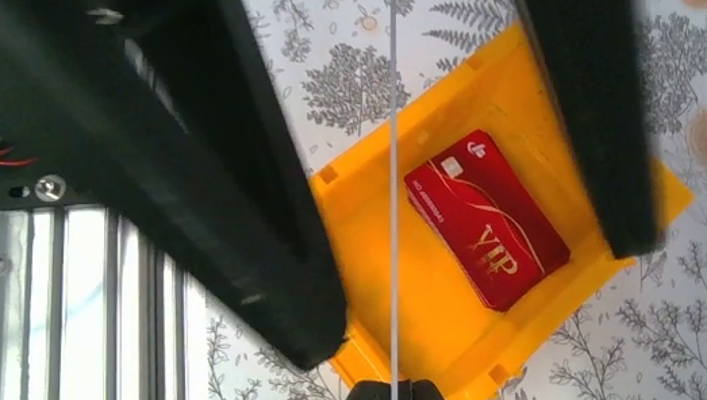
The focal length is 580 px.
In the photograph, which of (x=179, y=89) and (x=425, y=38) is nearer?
(x=179, y=89)

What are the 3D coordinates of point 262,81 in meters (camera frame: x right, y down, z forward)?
(-0.014, -0.019, 0.093)

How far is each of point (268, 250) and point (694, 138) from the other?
0.352 metres

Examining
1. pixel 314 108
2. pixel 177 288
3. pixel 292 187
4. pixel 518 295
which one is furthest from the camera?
pixel 314 108

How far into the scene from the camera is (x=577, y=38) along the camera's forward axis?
0.048 meters

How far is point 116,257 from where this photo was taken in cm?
33.3

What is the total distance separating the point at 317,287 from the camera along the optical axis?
80 mm

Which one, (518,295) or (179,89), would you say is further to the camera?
(518,295)

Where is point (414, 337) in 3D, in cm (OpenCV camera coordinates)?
(3.3, 7.4, 31.3)

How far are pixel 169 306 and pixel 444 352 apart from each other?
15.3cm

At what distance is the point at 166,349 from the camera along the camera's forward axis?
1.054 feet

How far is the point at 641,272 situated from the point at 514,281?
8.3cm

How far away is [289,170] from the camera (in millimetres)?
87

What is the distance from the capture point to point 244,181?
8.6cm

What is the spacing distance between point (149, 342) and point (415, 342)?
145mm

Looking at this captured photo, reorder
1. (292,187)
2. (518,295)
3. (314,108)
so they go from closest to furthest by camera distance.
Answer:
(292,187) < (518,295) < (314,108)

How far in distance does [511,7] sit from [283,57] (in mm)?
149

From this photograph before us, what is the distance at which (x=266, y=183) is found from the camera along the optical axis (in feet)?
0.279

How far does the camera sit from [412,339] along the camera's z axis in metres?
0.313

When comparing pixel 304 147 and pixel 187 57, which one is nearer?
pixel 187 57

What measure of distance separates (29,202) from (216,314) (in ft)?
0.394

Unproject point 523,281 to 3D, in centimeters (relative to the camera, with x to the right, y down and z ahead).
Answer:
(9.1, 4.4, 30.4)

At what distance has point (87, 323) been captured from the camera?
0.324m
